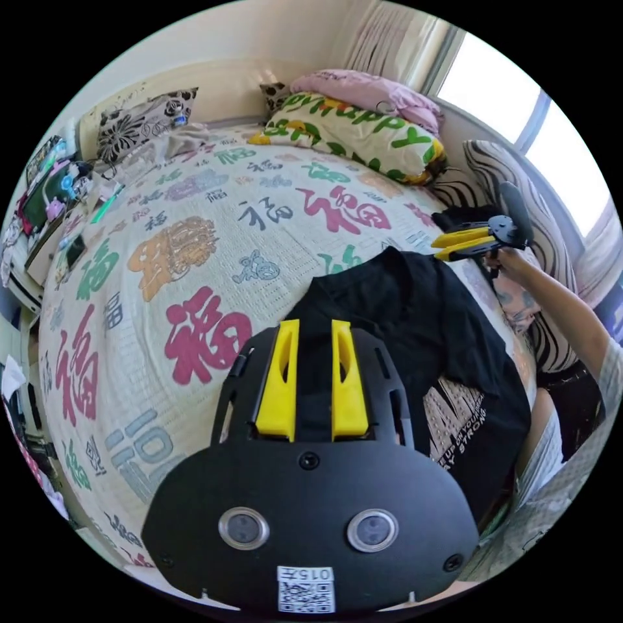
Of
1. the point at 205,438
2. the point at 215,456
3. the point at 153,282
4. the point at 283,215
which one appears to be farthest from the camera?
the point at 283,215

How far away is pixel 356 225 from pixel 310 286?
0.843ft

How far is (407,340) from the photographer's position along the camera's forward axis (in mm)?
312

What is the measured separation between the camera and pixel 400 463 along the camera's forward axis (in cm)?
4.3

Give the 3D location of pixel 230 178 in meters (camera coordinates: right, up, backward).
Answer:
(-0.288, 0.473, -0.475)

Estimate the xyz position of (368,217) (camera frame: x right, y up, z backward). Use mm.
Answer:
(158, 294, -475)

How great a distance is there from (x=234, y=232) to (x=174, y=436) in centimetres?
41.3

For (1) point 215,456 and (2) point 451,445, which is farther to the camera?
(2) point 451,445

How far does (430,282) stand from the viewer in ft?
1.293

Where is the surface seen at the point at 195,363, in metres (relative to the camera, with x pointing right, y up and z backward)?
(-0.185, -0.071, -0.242)

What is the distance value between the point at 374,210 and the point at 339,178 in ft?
0.769

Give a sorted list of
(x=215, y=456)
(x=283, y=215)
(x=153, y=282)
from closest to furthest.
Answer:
1. (x=215, y=456)
2. (x=153, y=282)
3. (x=283, y=215)

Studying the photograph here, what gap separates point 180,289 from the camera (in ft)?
0.940

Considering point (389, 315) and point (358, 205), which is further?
point (358, 205)

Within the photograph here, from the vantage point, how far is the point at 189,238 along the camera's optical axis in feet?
1.121

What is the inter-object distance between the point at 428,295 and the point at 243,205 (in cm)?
52.2

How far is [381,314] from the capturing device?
321 millimetres

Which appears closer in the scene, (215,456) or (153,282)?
(215,456)

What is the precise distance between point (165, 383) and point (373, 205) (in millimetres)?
709

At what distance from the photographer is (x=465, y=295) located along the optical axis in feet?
1.282

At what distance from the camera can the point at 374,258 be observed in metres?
0.385

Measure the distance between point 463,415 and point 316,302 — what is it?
0.387 metres

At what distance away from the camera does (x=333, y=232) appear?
0.411m
